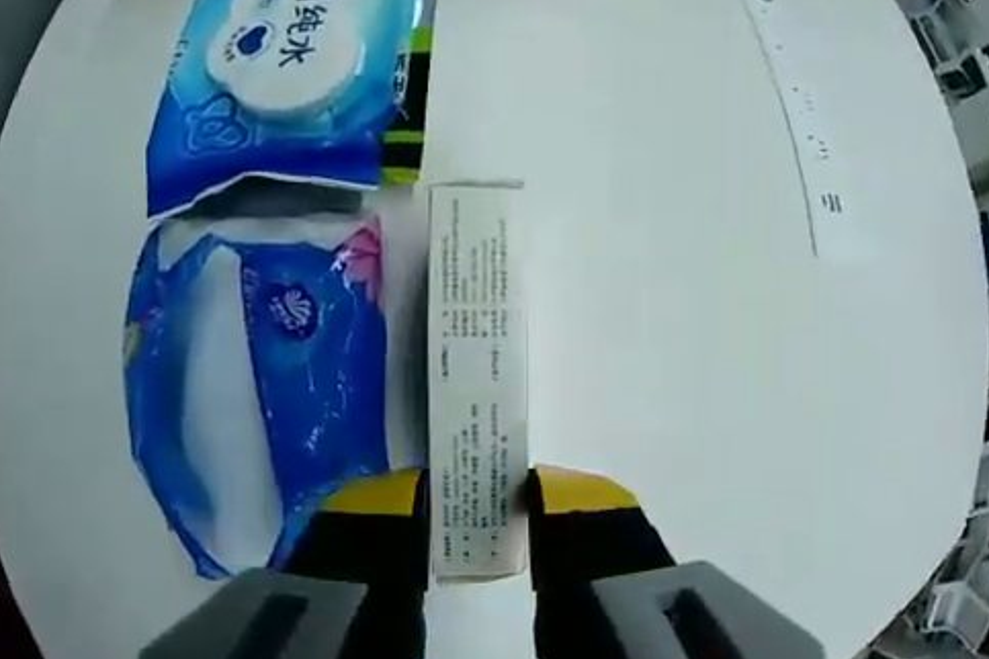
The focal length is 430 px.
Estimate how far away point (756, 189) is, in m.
0.213
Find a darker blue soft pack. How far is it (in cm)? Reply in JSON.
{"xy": [250, 412], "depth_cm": 10.6}
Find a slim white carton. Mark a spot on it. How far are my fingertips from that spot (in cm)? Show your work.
Where the fingertips would meet: pixel (512, 456), depth ≈ 12.8 cm
Slim white carton: pixel (478, 350), depth ≈ 11.8 cm
Forward = object depth - fingertip depth = 11.8 - 12.8 = -1.0 cm
Right of the fingertips ≈ -1.1 cm
Down from the fingertips ≈ -3.6 cm
Total distance = √(forward² + right² + down²) = √((-1.0)² + (-1.1)² + (-3.6)²) = 3.9 cm
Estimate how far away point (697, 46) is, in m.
0.225
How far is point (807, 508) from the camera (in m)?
0.190
